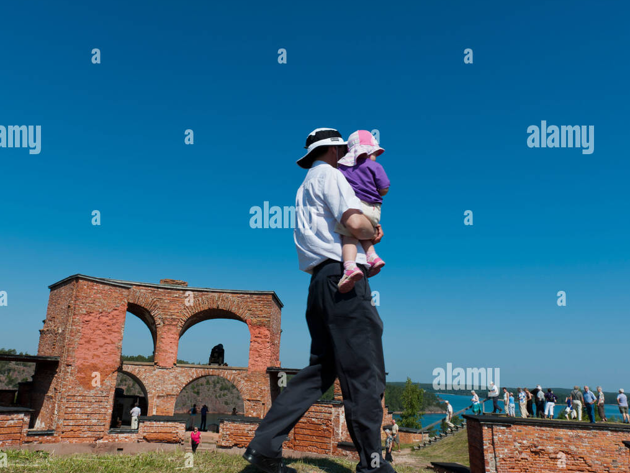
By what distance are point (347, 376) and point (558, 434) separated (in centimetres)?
1100

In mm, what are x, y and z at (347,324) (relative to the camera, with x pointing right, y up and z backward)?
(203, -573, -2578)

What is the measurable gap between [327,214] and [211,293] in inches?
726

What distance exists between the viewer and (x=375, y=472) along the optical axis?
2.43m

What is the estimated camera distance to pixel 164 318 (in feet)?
64.0

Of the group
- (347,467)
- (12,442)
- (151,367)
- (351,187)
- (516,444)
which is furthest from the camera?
(151,367)

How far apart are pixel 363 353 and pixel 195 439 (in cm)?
1001

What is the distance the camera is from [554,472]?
10.6m

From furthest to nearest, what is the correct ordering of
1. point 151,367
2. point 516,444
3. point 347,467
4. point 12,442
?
point 151,367, point 516,444, point 12,442, point 347,467

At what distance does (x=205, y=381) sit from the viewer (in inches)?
1632

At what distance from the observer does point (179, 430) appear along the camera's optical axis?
10.8 m

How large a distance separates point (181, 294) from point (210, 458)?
18026 millimetres

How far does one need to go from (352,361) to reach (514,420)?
32.7 feet

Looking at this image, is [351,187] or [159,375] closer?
[351,187]

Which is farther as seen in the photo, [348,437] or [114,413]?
[114,413]

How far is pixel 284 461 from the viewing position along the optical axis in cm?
321

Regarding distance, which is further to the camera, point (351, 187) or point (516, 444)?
point (516, 444)

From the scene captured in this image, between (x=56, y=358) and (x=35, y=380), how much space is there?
2.34 m

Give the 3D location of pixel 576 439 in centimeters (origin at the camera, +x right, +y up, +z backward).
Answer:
(675, -526, -1074)

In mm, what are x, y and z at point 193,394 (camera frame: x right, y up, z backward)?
(-12563, -16338, -39700)

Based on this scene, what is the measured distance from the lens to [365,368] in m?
2.53

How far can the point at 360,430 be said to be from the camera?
2.49 m

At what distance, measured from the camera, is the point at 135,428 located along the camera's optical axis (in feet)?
48.1
